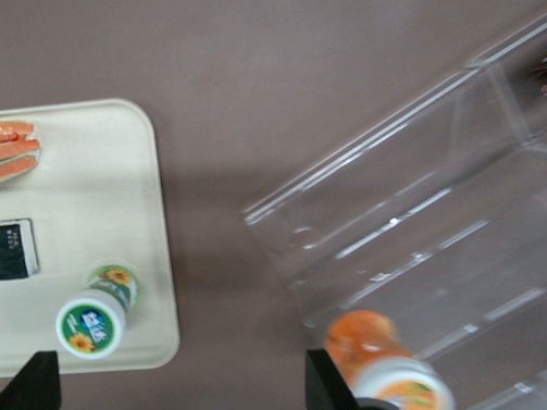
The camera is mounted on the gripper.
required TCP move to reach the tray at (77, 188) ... Left by 0.120 m, up by 0.042 m and forward by 0.251 m.
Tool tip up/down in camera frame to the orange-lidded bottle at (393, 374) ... Down.
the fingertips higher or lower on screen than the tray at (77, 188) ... Lower.
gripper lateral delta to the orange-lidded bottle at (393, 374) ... Right by 0.114 m.
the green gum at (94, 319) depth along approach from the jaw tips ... 0.176 m.
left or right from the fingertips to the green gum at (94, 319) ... Left.
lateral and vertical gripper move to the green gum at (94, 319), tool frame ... Left by 0.087 m and down by 0.057 m.
